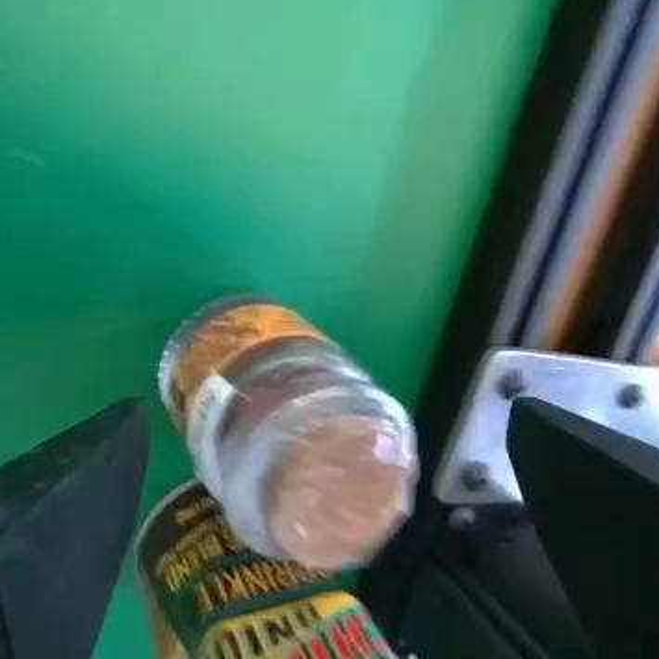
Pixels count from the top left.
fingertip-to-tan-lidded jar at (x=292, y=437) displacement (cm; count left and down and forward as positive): (0.8, 0.3, 0.0)
